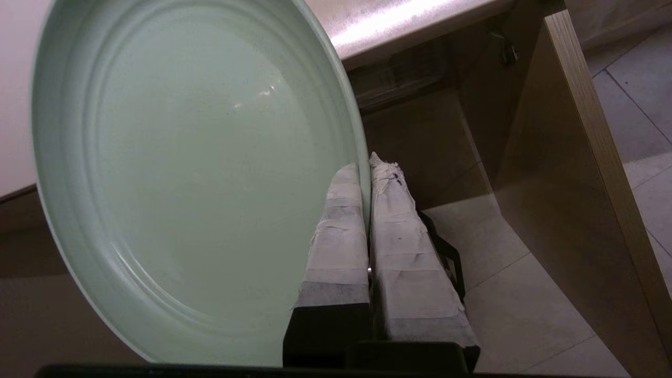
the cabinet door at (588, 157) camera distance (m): 0.26
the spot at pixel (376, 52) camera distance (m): 0.25
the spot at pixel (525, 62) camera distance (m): 0.32
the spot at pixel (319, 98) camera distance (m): 0.15
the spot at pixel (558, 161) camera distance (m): 0.34
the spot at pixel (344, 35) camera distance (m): 0.25
